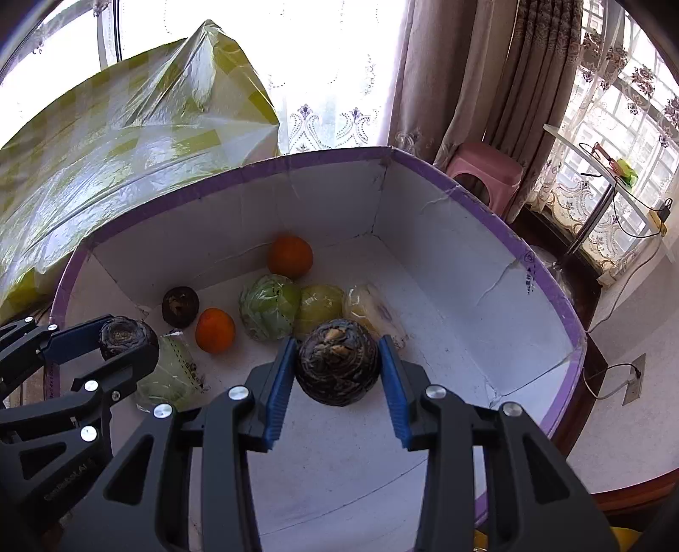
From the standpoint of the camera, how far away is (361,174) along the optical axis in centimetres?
23.7

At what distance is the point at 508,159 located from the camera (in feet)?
2.749

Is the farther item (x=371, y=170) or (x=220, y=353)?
(x=371, y=170)

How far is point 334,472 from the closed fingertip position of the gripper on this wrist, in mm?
111

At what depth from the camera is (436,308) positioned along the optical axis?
24.9 cm

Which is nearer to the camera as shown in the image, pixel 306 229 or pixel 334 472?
pixel 334 472

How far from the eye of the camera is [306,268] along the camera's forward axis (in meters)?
0.245

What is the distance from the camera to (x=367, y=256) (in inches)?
11.27

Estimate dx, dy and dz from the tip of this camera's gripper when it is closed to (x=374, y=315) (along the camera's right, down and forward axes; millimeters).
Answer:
(26, -9, 67)

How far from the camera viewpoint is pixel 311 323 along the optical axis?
0.209 m

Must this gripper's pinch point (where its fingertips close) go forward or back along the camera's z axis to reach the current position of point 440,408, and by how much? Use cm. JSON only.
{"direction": "back", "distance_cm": 6.1}

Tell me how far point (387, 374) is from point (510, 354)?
14.9 centimetres

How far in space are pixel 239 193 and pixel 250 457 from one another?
0.694ft

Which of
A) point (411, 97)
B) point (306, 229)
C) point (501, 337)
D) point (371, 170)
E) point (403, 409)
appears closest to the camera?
point (403, 409)

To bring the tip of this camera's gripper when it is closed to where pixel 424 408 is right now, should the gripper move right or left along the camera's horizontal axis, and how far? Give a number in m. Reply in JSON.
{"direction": "right", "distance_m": 0.026}

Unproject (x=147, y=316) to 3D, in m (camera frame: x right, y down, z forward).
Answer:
(-0.200, 0.039, 0.219)

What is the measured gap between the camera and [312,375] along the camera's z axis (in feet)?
0.340

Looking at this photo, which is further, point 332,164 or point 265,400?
point 332,164

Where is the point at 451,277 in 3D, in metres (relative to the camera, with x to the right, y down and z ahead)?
(0.104, -0.002, 0.225)

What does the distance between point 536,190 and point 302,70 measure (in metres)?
1.332

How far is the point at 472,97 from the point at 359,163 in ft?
2.649

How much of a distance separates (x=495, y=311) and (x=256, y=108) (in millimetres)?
311

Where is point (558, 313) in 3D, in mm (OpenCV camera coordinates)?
(149, 23, 130)

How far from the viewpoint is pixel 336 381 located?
10.1 centimetres

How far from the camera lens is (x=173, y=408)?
64 millimetres

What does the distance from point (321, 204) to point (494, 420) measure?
22.7 cm

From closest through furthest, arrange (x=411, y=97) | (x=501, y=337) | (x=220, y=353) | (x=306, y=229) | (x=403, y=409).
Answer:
(x=403, y=409)
(x=501, y=337)
(x=220, y=353)
(x=306, y=229)
(x=411, y=97)
